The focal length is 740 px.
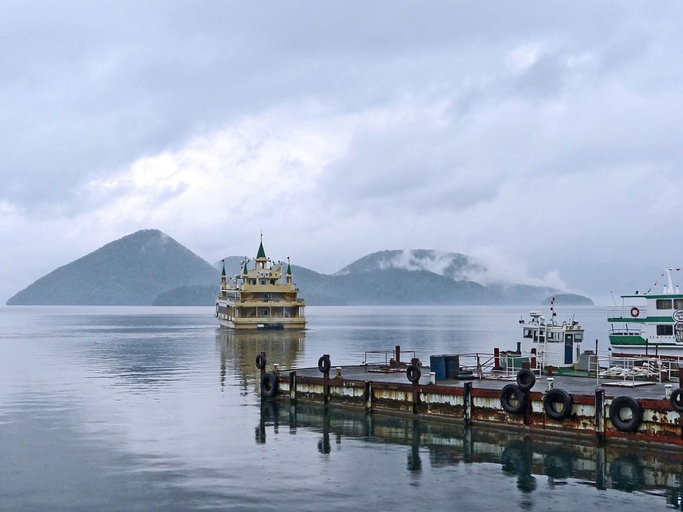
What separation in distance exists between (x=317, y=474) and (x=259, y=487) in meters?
2.81

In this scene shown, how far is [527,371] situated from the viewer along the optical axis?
34.1m

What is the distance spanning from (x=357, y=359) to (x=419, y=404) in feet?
125

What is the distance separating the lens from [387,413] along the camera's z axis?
132ft

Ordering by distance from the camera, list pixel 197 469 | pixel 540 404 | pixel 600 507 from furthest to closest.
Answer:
pixel 540 404, pixel 197 469, pixel 600 507

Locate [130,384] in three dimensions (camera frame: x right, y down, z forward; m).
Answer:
(-16.26, 9.92, 57.34)

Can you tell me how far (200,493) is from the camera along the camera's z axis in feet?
82.3

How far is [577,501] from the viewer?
24.6m

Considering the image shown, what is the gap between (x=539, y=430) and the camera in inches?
1327

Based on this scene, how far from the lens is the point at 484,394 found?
119ft

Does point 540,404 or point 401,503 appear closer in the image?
point 401,503

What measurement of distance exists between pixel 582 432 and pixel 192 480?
1689cm

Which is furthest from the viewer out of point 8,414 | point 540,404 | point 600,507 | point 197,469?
point 8,414

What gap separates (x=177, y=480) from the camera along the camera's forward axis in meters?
26.8

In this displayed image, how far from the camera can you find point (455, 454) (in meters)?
31.2

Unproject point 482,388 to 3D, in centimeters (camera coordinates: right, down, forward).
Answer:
(737, 689, 3863)

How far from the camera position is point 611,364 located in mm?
45876

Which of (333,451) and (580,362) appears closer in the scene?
(333,451)

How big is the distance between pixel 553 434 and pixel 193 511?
17425mm

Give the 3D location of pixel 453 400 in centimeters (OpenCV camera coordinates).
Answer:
(566, 730, 3742)

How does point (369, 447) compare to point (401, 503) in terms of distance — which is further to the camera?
point (369, 447)

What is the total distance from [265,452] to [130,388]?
2531 cm

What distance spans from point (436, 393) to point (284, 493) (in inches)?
579
